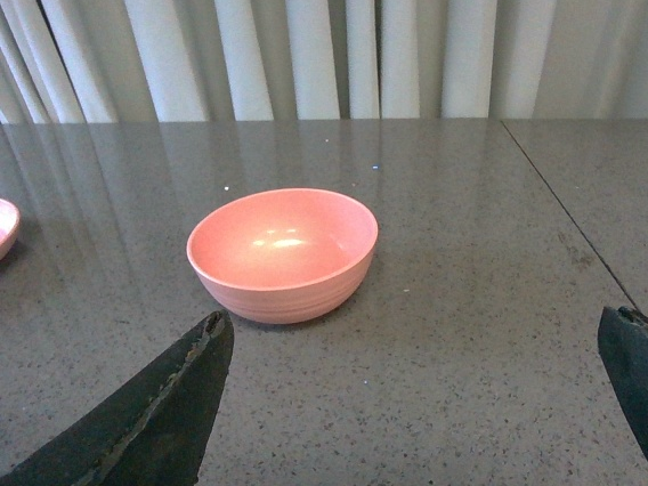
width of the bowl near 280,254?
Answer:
0.127 m.
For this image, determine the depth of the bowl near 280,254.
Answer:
0.399 m.
